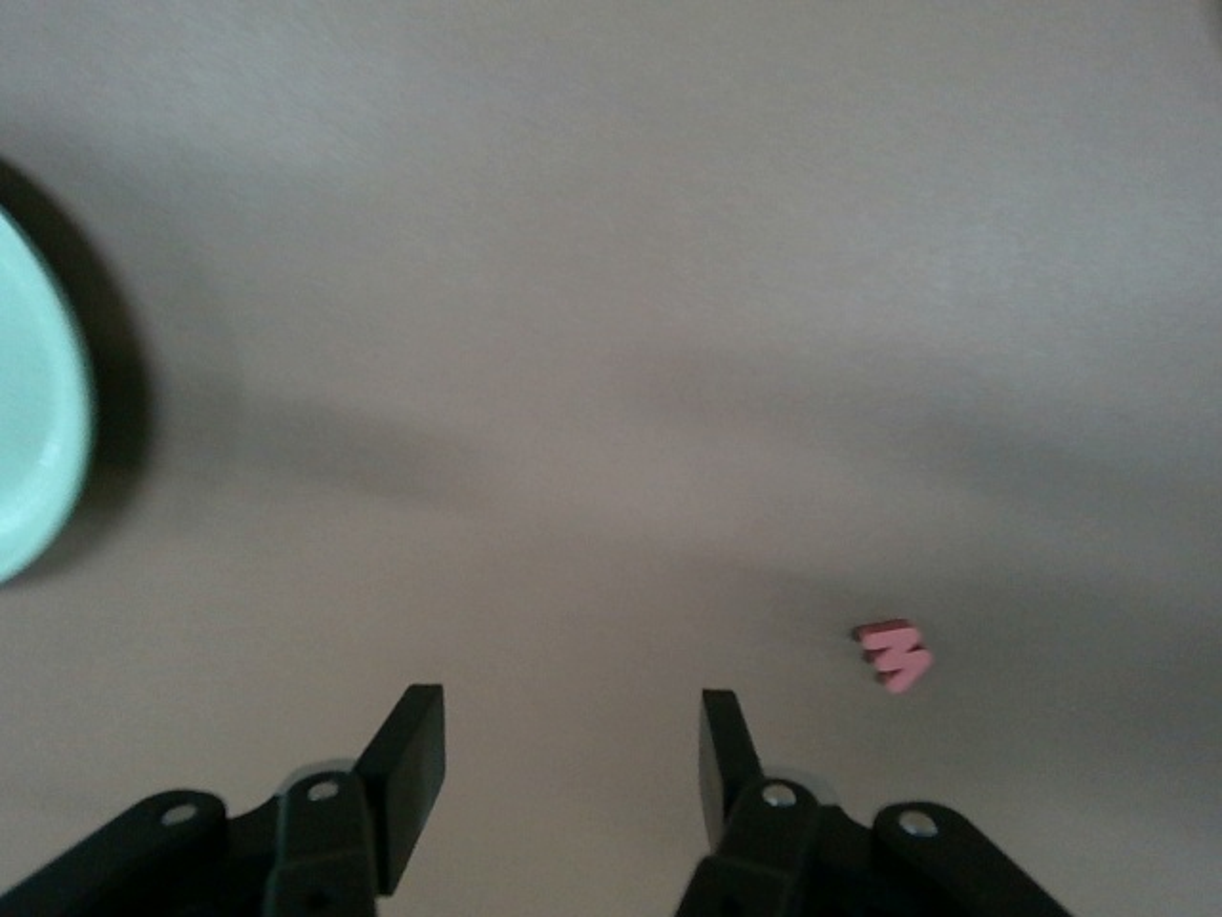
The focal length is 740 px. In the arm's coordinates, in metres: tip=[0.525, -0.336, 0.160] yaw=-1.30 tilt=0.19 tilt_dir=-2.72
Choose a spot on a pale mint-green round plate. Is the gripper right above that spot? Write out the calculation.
Pale mint-green round plate: at (44, 362)
Going straight down, the gripper lands at: (582, 504)
Gap right in the picture ≈ -0.215 m
Gap up in the picture ≈ 0.068 m
Picture right, in the arm's axes = (cos(yaw), sin(yaw)) = (cos(-1.30), sin(-1.30)) = (0.267, -0.964)
Picture up, in the arm's axes = (-sin(yaw), cos(yaw)) = (0.964, 0.267)
Move = gap right × picture right + gap up × picture up = -0.215 × (0.267, -0.964) + 0.068 × (0.964, 0.267) = (0.008, 0.225) m
Target = tip + move = (0.525, -0.336) + (0.008, 0.225) = (0.533, -0.111) m
Distance to move = √(0.008² + 0.225²) = 0.225 m
Lined up (within 0.02 m)? 0.225 ≥ 0.02, so no
